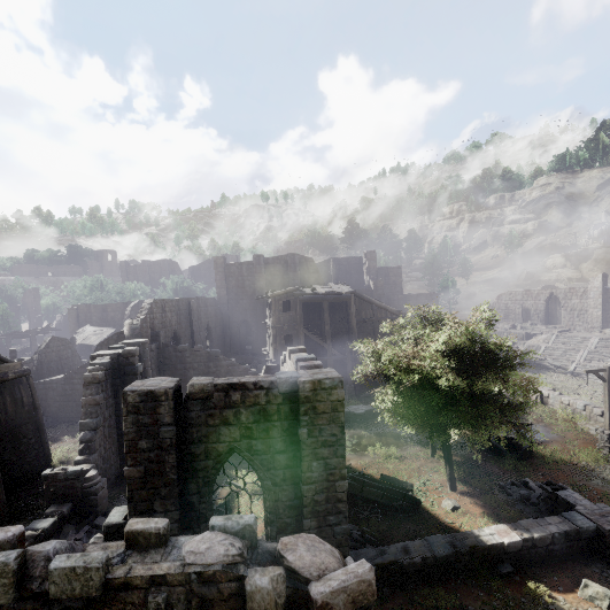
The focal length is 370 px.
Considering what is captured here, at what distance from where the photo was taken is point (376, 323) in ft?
110

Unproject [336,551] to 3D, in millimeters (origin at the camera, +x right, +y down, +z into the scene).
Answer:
(377, 3036, 4425)

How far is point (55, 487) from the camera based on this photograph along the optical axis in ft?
45.7

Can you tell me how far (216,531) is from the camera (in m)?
4.19

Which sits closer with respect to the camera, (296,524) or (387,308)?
(296,524)

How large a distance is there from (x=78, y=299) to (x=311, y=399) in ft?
219

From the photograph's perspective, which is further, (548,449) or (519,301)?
(519,301)

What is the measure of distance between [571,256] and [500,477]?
248 feet

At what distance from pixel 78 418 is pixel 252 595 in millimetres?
29091

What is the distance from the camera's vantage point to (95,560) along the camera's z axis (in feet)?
12.1

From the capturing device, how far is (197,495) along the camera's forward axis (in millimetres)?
10140

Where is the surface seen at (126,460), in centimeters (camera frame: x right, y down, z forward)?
(-471, 411, 956)

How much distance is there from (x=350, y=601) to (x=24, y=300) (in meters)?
77.5

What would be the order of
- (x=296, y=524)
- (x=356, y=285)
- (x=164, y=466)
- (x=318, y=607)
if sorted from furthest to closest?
(x=356, y=285) > (x=296, y=524) > (x=164, y=466) > (x=318, y=607)

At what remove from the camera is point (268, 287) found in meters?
45.7

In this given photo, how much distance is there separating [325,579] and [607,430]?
2357 cm

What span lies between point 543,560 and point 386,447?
1025 cm

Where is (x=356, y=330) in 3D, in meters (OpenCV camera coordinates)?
(4.35, 2.20, 31.12)

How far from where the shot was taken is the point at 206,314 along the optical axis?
4021 centimetres

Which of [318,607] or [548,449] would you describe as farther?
[548,449]

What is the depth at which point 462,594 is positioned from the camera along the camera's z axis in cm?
1071

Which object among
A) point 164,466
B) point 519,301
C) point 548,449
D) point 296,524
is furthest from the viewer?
point 519,301

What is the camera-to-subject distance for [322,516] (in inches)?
410
